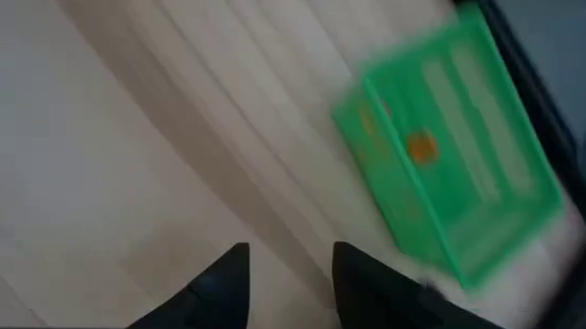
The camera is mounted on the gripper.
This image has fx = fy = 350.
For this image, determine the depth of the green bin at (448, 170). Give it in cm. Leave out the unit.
27.4
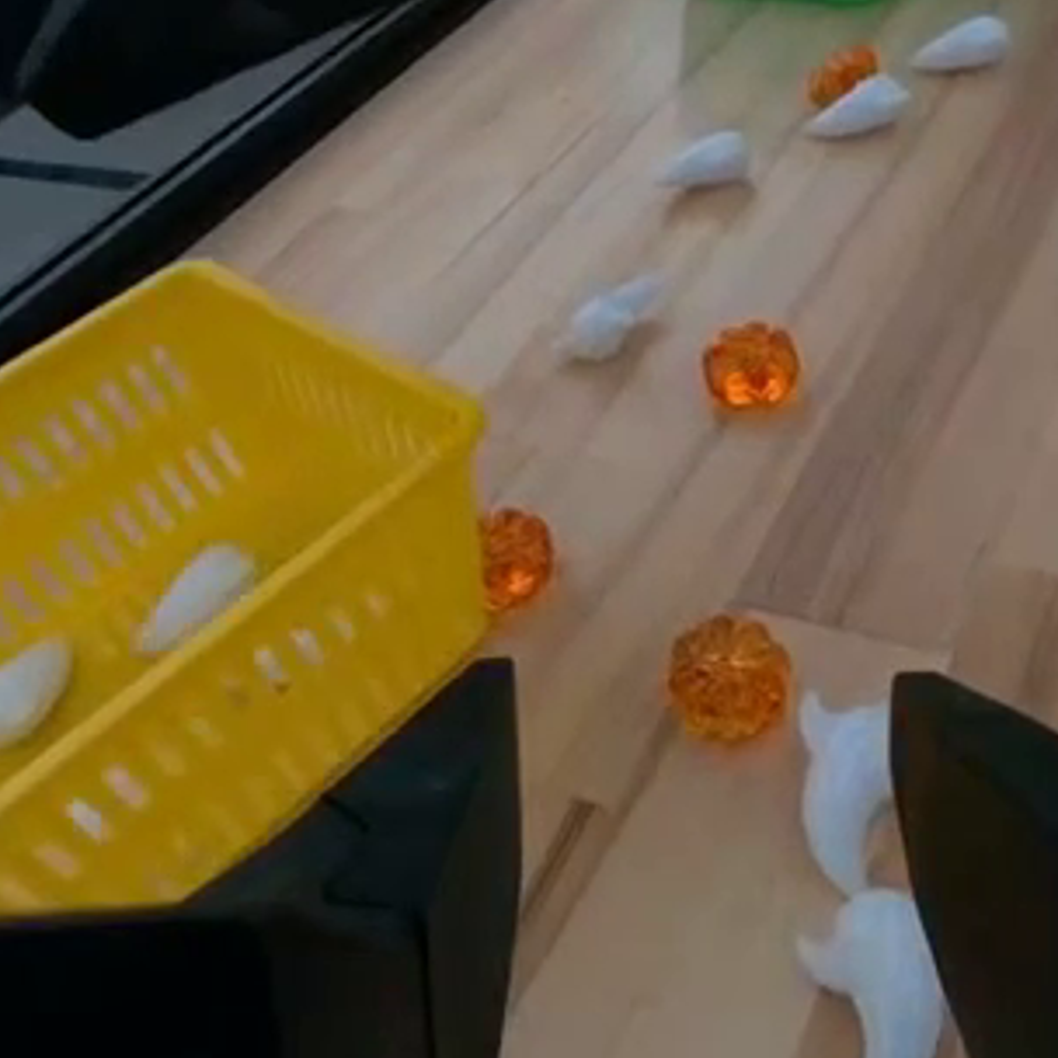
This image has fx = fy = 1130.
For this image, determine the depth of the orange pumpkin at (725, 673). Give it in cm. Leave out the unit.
20.5
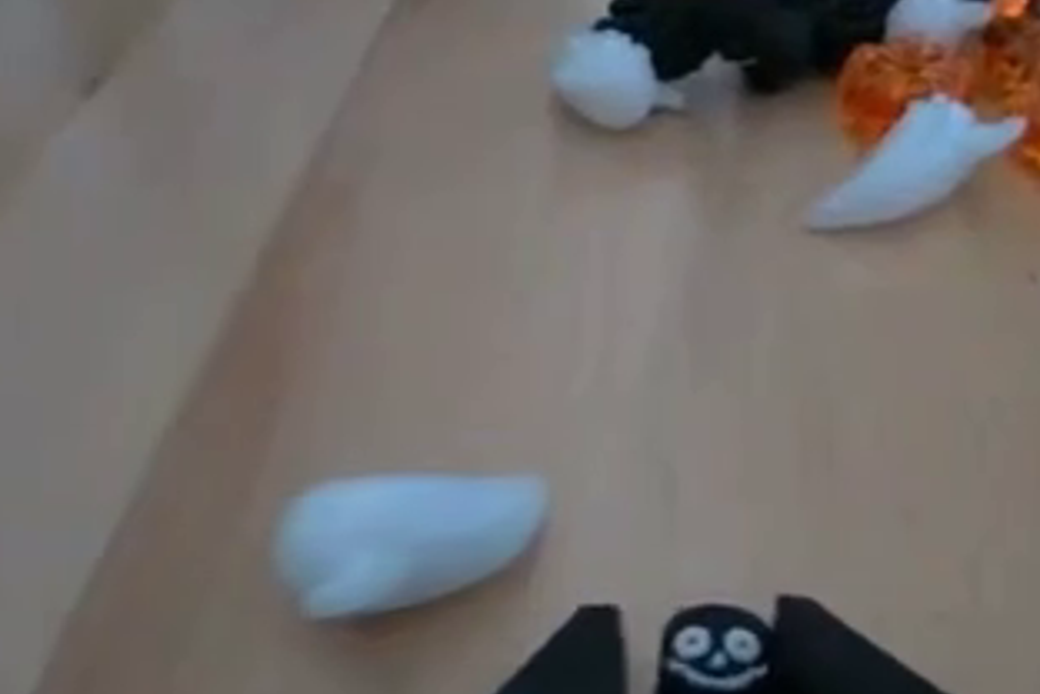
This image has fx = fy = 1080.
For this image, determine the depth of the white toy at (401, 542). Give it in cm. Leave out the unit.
11.4
